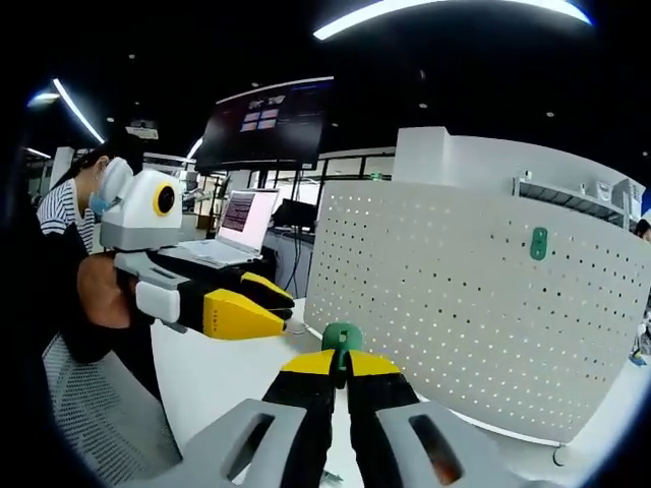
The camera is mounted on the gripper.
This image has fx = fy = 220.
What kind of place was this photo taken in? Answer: It was taken indoors, in a lab or office-like room with a white table and a dark ceiling.
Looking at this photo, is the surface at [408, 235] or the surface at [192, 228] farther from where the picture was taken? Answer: The surface at [192, 228].
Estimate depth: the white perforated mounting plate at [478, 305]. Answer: 0.256 m.
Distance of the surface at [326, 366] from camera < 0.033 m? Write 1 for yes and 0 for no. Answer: 0
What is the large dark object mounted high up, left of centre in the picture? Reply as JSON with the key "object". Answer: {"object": "display screen"}
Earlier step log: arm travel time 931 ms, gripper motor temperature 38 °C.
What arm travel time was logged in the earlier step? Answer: The logged arm travel time was 931 ms.
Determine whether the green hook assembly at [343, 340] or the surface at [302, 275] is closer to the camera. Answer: The green hook assembly at [343, 340].
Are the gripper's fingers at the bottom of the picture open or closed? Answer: The gripper's yellow-tipped fingers are closed, or nearly so, around a small green part.
